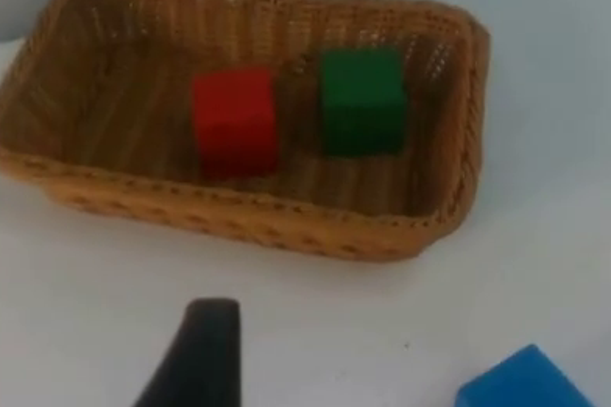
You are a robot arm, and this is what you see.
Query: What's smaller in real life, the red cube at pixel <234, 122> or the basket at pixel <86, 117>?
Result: The red cube
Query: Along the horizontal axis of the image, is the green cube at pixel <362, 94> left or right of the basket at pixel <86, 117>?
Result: Right
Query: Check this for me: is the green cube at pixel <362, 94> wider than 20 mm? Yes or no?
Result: Yes
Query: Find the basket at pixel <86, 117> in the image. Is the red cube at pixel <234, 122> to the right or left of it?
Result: Right
